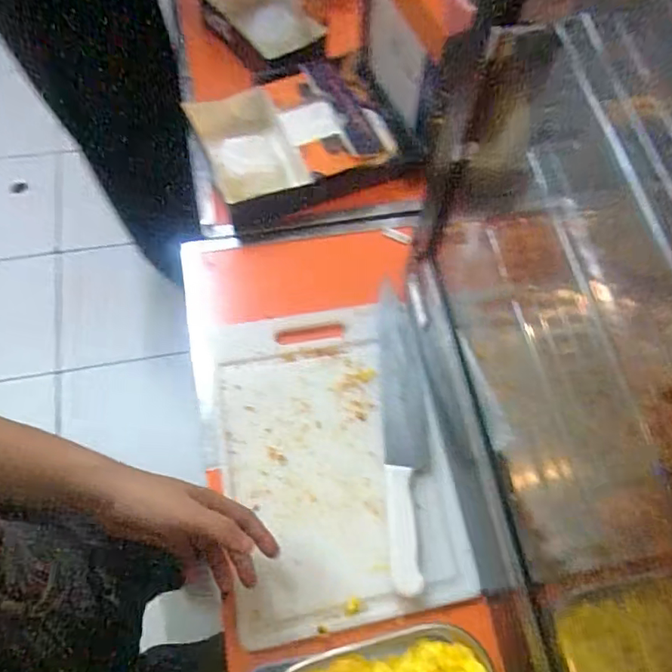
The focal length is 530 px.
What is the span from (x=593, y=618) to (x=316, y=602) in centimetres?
26.9

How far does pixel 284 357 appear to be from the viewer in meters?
0.64

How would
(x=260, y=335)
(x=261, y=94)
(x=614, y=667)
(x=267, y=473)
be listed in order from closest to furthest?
(x=614, y=667) < (x=267, y=473) < (x=260, y=335) < (x=261, y=94)

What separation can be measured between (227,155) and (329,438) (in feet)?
1.31

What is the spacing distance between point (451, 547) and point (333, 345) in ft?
0.87

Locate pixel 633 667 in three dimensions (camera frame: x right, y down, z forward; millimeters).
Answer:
(264, 296, 445)

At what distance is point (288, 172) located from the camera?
0.72 m

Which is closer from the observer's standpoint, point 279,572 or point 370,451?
point 279,572

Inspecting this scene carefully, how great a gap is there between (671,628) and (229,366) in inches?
20.31

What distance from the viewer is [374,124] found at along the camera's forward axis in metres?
0.74

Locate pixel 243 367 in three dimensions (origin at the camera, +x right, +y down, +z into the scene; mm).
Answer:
(-108, 39, 635)

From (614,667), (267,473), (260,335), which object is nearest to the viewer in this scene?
(614,667)

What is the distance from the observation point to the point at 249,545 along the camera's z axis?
0.46 m

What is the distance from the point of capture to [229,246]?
719 mm

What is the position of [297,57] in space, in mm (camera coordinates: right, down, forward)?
(-52, -386, 773)

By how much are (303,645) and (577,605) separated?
27.1cm

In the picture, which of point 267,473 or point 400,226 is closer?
point 267,473

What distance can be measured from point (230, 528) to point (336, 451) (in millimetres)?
162

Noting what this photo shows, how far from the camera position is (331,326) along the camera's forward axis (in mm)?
663

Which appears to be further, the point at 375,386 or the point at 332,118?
the point at 332,118

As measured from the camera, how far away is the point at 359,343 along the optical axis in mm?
645

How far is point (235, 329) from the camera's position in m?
0.67

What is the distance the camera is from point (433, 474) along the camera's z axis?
574 mm
